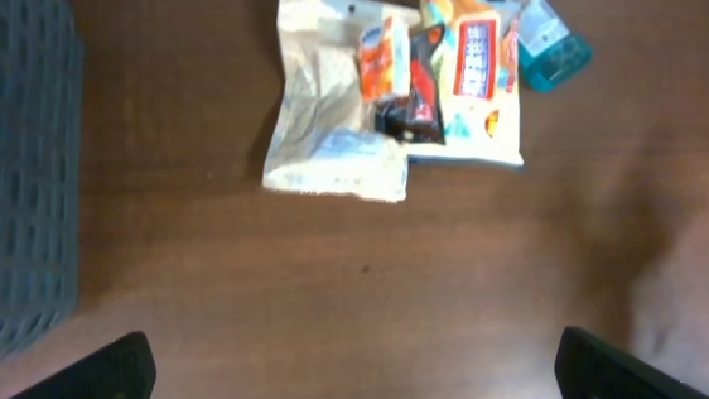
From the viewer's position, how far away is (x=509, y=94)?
1.410ft

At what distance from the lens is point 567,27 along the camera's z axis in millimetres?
511

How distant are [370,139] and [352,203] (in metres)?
0.072

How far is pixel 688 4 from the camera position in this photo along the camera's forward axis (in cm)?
53.5

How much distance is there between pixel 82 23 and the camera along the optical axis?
45.4cm

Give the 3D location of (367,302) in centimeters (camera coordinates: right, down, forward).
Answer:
(1.4, 10.5, 41.7)

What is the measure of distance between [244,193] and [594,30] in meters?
0.474

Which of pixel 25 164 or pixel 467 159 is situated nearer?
pixel 25 164

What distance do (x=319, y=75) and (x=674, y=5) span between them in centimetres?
48.1

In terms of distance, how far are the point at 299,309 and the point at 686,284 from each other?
432 mm

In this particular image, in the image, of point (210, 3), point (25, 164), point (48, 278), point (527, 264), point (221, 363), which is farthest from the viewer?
point (210, 3)

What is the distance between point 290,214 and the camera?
43.0 centimetres

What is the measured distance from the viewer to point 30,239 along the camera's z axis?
12.10 inches

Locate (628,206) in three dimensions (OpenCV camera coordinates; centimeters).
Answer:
(31.7, 0.8, 46.6)

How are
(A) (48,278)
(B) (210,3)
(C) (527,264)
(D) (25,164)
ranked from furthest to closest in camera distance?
(B) (210,3)
(C) (527,264)
(A) (48,278)
(D) (25,164)

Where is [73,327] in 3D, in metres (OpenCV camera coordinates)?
(-0.268, 0.122, 0.387)

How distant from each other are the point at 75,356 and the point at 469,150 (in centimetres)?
43.9

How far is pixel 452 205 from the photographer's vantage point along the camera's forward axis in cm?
44.7

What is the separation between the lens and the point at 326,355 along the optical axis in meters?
0.403

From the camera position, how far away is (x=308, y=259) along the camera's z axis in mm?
421

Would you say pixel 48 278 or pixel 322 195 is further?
pixel 322 195

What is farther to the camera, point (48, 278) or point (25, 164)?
point (48, 278)
